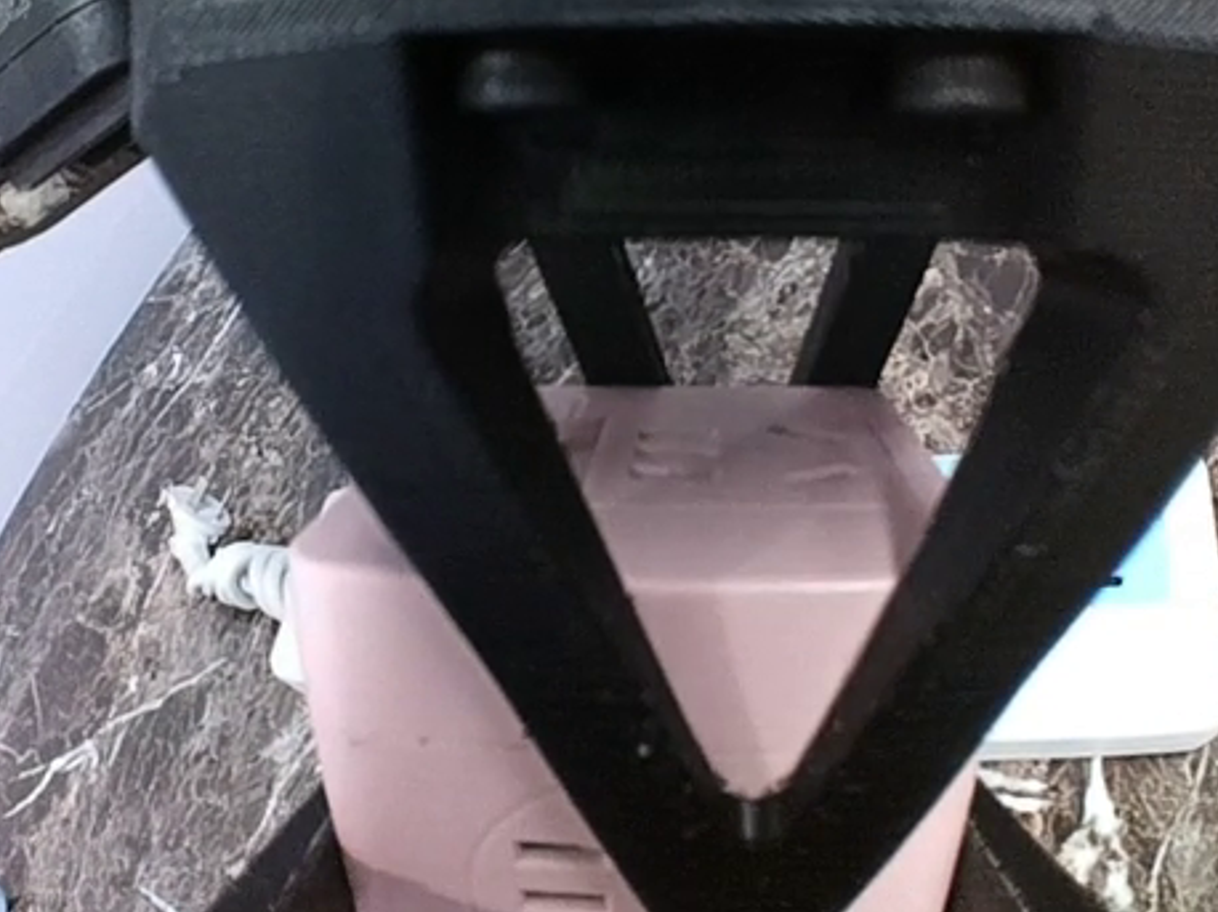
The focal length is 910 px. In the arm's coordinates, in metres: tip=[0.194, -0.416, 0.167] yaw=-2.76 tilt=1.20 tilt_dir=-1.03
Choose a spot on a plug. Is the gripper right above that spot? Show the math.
Plug: pixel (735, 572)
Going straight down, the gripper lands at: (654, 818)
Offset right in the image ~ 0.022 m
Offset up in the image ~ 0.009 m
Image right, in the arm's axes = (cos(yaw), sin(yaw)) = (cos(-2.76), sin(-2.76)) = (-0.928, -0.372)
Image up, in the arm's axes = (-sin(yaw), cos(yaw)) = (0.372, -0.928)
Move = offset right * image right + offset up * image up = 0.022 * (-0.928, -0.372) + 0.009 * (0.372, -0.928) = (-0.017, -0.017) m
New position = tip + move = (0.194, -0.416) + (-0.017, -0.017) = (0.177, -0.433) m
Distance to move = sqrt((-0.017)**2 + (-0.017)**2) = 0.024 m
Lined up (within 0.02 m)? 0.024 >= 0.02, so no
